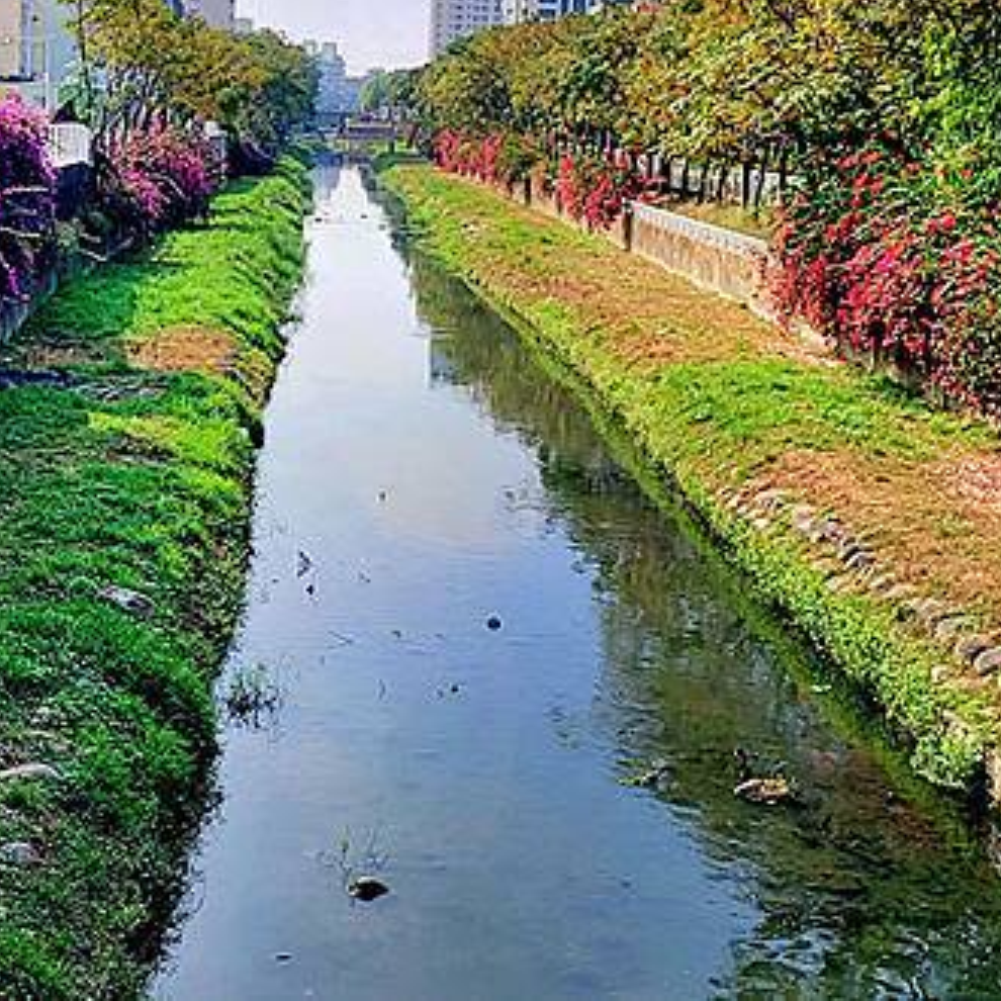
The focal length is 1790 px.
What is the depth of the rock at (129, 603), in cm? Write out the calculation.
Endpoints: (98, 592), (154, 608)
Real size ≈ 35.5 cm
Size in the image = √((154 − 98)² + (608 − 592)²) = 58 px
Distance from the camera = focal length × real size / size in the image = 1790 × 35.5 / 58 = 1095.6 cm
